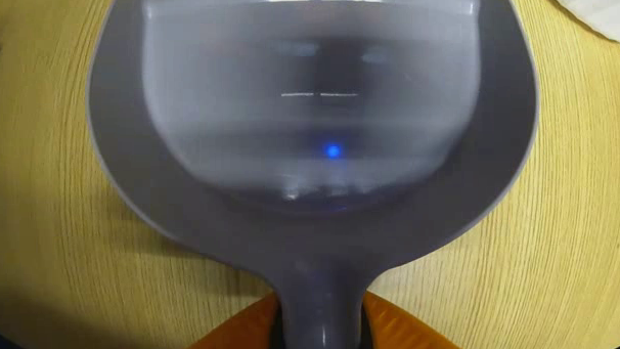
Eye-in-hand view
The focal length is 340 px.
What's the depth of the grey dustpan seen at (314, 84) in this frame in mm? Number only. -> 156
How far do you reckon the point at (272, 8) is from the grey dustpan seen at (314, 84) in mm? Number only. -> 51
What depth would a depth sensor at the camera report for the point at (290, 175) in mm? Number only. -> 157
